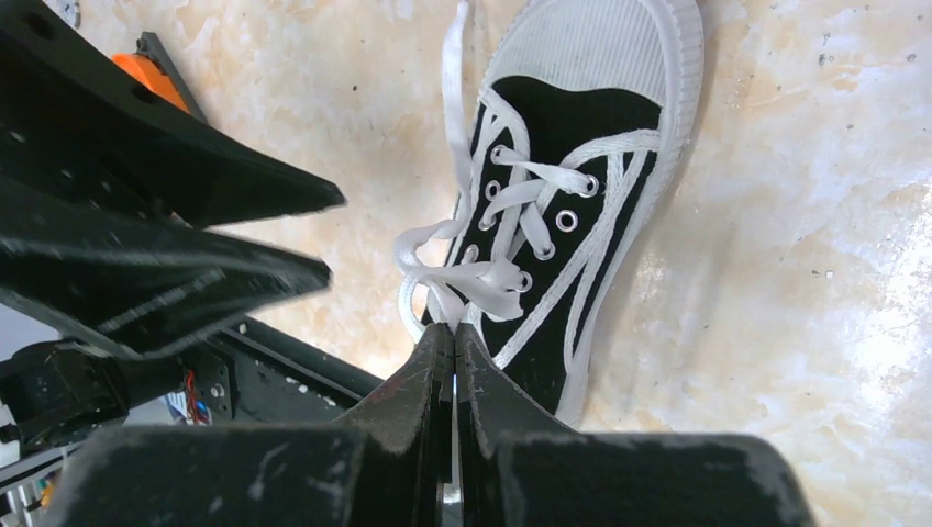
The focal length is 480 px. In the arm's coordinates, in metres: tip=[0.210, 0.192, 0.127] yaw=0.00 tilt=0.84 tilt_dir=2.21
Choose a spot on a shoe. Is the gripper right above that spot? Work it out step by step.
Shoe: pixel (567, 161)
Spot straight below the gripper: (515, 299)
Gap right in the image ≈ 0.010 m
Gap up in the image ≈ 0.052 m
Image right, in the arm's axes = (cos(yaw), sin(yaw)) = (cos(0.00), sin(0.00)) = (1.000, 0.000)
Image up, in the arm's axes = (-sin(yaw), cos(yaw)) = (0.000, 1.000)
Move = gap right × image right + gap up × image up = 0.010 × (1.000, 0.000) + 0.052 × (0.000, 1.000) = (0.010, 0.052) m
Goal = tip + move = (0.210, 0.192) + (0.010, 0.052) = (0.220, 0.244) m
Length of the move = √(0.010² + 0.052²) = 0.053 m
Lined up (within 0.02 m)? 0.053 ≥ 0.02, so no
